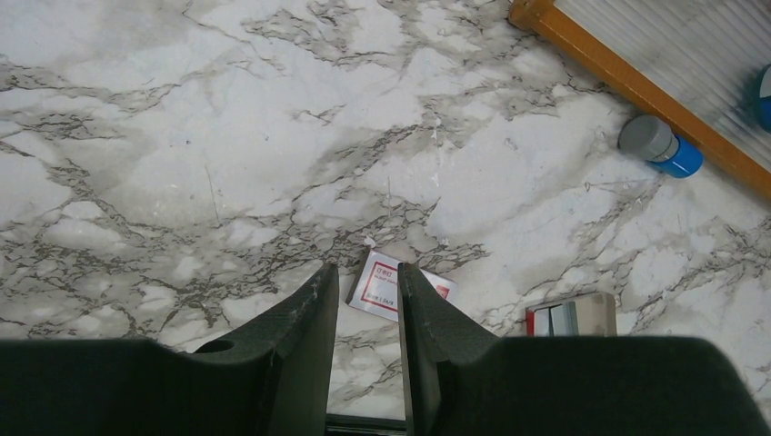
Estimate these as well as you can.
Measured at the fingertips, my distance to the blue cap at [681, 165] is 30.0 cm.
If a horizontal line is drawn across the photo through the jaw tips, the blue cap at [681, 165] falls above it.
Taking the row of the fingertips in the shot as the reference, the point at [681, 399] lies below it.
